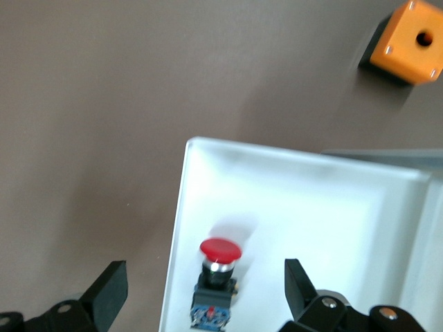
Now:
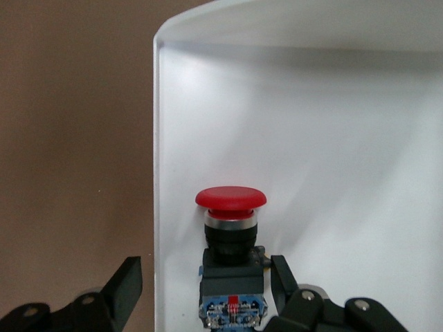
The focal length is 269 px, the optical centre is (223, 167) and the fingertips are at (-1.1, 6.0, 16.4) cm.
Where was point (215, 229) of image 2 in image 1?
[208, 267]
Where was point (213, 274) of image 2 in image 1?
[202, 291]
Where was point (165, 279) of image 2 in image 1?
[172, 287]
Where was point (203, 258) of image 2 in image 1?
[198, 280]
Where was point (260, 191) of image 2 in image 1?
[239, 250]
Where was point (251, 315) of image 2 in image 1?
[221, 319]
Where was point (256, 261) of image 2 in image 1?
[230, 288]
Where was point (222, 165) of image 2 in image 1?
[219, 229]
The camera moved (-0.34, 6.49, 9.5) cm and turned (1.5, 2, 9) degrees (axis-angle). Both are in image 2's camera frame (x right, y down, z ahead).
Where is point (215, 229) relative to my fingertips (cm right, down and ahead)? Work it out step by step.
Match in image 1: (208, 267)
Lens distortion: small
Corrected for the turn = (208, 267) rotated by (-1.5, -2, -9) degrees = (215, 277)
Parallax in y = 277 - 229 = 48 px
Pixels from centre = 277 - 167 = 110 px
Depth = (focal length * move down - pixels from centre * move ahead) / parallax = (269 * 6.49 - 110 * 9.5) / 48 = (1745.81 - 1045) / 48 = 700.81 / 48 = 14.6 cm
Right of the camera = (x - centre x) * depth / focal length = (215 - 223) * 14.6 / 269 = -0.4 cm
Down from the camera = (y - centre y) * depth / focal length = (229 - 167) * 14.6 / 269 = 3.4 cm
Offset = (right, down, depth) - fingertips = (-0.4, 3.4, 14.6) - (-1.1, 6.0, 16.4) = (0.7, -2.6, -1.8) cm
Between the fingers? no
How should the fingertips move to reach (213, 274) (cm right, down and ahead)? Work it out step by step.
Match in image 1: (202, 291)
Lens distortion: small, but the point shifts too little to triangulate reliably
Depth by eye ~ 14.6 cm
Right of the camera = (x - centre x) * depth / focal length = (213 - 223) * 14.6 / 269 = -0.5 cm
Down from the camera = (y - centre y) * depth / focal length = (274 - 167) * 14.6 / 269 = 5.8 cm
Offset = (right, down, depth) - fingertips = (-0.5, 5.8, 14.6) - (-1.1, 6.0, 16.4) = (0.6, -0.2, -1.8) cm
Between the fingers? yes
